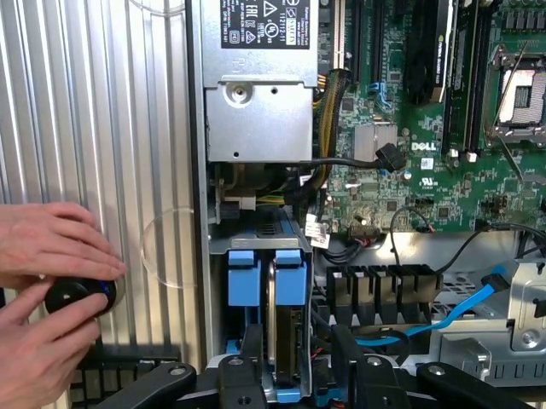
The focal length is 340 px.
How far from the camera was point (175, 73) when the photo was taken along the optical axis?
353 millimetres

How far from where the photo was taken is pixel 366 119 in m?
0.35

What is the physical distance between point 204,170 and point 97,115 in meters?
0.23

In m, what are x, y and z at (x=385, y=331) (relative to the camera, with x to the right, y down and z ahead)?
(0.095, 0.104, 0.281)

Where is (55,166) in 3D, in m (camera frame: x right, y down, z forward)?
(-0.238, -0.046, 0.363)

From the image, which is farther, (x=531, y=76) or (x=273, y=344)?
(x=531, y=76)

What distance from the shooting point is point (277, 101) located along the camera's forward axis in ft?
0.65

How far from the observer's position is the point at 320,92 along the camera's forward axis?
0.31 m

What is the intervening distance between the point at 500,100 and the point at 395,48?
124 millimetres

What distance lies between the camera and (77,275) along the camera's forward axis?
12.75 inches

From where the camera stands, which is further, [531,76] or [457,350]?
[531,76]

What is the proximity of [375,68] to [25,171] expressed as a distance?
1.266 ft

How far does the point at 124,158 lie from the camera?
0.37 m

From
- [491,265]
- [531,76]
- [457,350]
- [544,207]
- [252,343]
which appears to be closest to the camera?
[252,343]

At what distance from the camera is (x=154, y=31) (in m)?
0.34

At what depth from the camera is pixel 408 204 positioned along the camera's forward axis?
363mm

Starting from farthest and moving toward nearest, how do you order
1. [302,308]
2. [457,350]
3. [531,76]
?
[531,76], [457,350], [302,308]

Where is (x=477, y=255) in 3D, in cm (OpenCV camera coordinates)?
(24.2, 5.5, 39.3)

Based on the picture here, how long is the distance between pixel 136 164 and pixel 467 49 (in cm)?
35.6

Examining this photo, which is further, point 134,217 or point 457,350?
point 134,217

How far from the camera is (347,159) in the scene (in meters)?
0.26

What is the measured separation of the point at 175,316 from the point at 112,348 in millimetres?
86

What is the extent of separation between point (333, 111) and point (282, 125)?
8.0 centimetres
